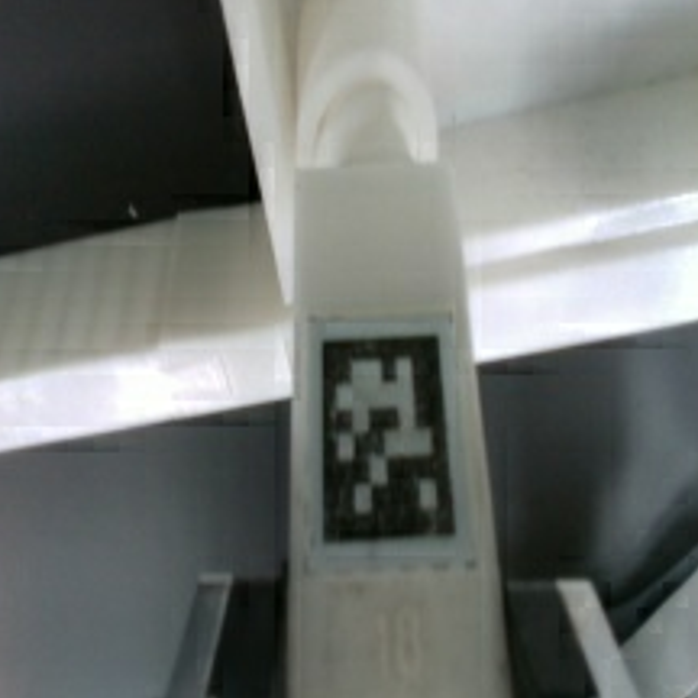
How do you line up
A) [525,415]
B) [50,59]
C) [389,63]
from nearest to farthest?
[389,63] < [50,59] < [525,415]

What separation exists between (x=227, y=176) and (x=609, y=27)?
110mm

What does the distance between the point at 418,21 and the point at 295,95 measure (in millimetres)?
31

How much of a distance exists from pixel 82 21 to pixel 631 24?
0.144 meters

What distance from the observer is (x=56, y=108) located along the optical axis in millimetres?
144

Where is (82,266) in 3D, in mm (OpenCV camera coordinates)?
(-83, -14, 161)

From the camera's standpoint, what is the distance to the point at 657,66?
0.464 ft

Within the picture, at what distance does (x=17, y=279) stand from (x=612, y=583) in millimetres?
322

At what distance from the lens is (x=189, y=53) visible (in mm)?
138

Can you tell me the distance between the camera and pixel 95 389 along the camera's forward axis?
0.152 meters

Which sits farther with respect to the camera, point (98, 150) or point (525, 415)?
point (525, 415)

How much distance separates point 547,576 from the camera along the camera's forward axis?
306 millimetres

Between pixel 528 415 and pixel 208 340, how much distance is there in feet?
0.471

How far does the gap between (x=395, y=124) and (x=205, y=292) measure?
0.244 ft

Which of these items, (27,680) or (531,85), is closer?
(531,85)

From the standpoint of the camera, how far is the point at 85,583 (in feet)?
0.904

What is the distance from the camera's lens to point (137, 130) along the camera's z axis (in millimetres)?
148

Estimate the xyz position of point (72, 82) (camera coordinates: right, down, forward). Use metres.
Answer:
(-0.075, -0.041, 0.141)

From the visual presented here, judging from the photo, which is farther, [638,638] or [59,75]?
[638,638]

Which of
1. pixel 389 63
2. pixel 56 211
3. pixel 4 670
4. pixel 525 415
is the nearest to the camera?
pixel 389 63

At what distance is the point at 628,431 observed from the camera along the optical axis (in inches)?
9.24

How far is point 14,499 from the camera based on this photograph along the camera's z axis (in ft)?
0.770

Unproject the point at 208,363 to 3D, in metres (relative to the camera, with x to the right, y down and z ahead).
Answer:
(-0.041, 0.002, 0.149)
